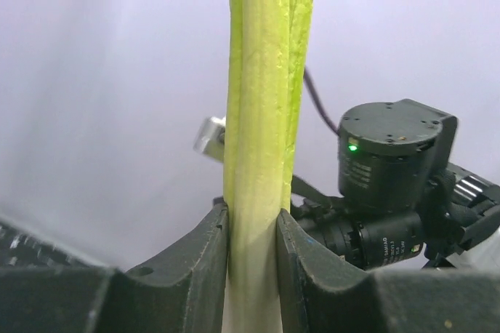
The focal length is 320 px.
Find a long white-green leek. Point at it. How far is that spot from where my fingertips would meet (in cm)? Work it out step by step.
Where the fingertips would meet: pixel (251, 215), depth ~ 14.9 cm
Long white-green leek: pixel (259, 145), depth ~ 12.4 cm
Forward = object depth - fingertip depth = 12.4 - 14.9 = -2.5 cm
Right of the fingertips ~ 0.4 cm
Down from the fingertips ~ -3.0 cm
Distance = sqrt(forward**2 + right**2 + down**2) = sqrt((-2.5)**2 + 0.4**2 + (-3.0)**2) = 3.9 cm
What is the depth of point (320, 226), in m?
0.21
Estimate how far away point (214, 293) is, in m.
0.10
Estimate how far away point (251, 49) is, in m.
0.12
